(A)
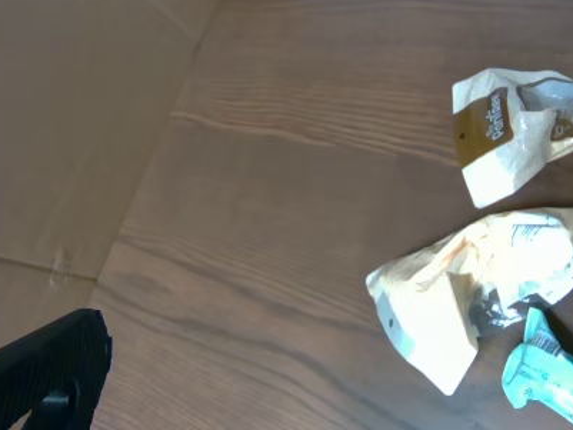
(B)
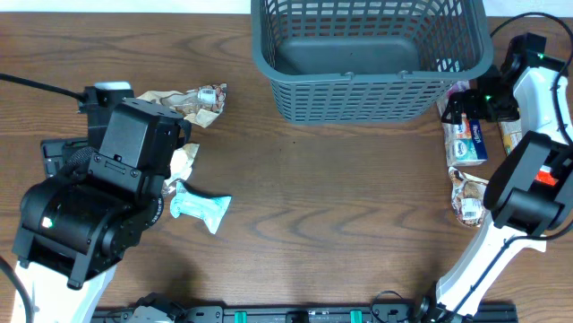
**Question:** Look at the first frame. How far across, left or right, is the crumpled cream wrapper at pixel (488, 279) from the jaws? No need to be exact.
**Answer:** right by 6 in

